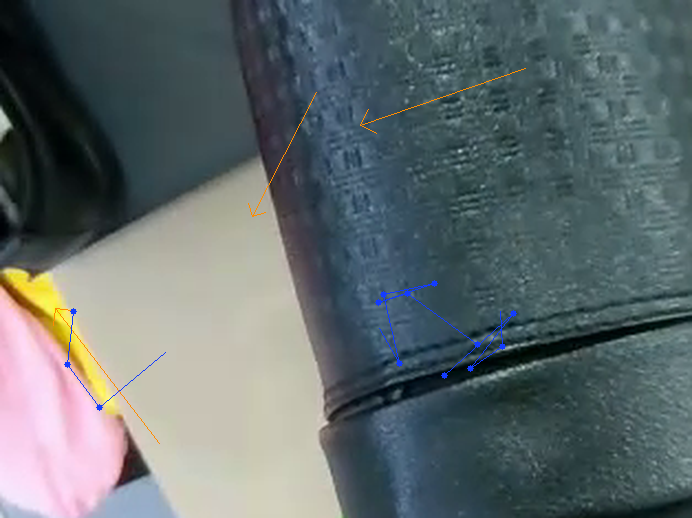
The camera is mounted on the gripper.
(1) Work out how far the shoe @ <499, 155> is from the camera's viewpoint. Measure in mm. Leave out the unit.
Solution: 89
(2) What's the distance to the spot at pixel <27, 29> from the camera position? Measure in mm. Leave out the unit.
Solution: 352
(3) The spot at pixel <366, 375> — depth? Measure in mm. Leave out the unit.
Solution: 97
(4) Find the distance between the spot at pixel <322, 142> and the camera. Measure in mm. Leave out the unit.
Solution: 98
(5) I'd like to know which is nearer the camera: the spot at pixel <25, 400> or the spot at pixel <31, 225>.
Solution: spot at pixel <31, 225>
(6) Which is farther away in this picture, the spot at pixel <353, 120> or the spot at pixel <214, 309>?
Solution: spot at pixel <214, 309>
